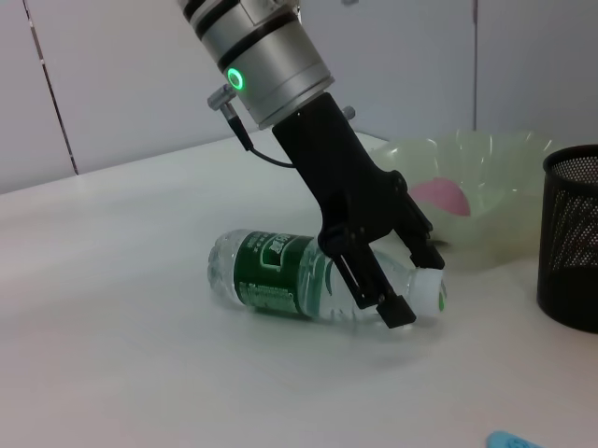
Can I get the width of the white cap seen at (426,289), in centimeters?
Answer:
2.3
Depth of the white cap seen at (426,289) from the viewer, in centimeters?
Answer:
38.0
